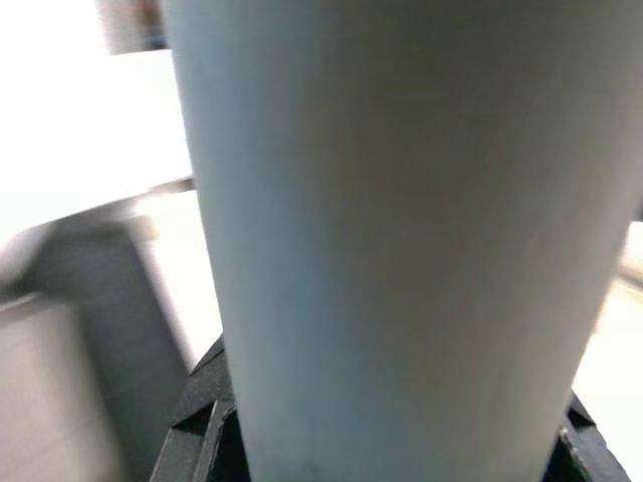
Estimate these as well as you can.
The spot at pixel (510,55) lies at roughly 3.8 centimetres from the camera.
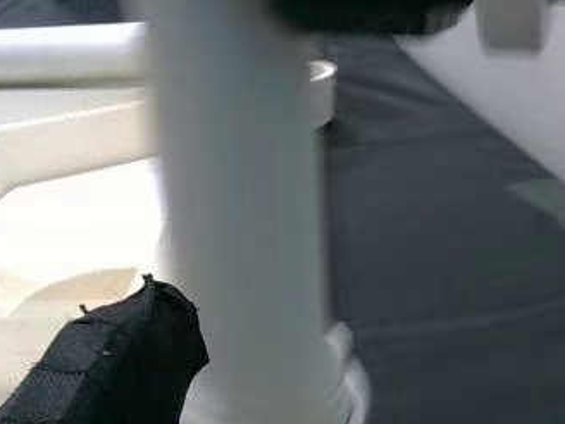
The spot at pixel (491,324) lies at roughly 29.6 centimetres from the camera.
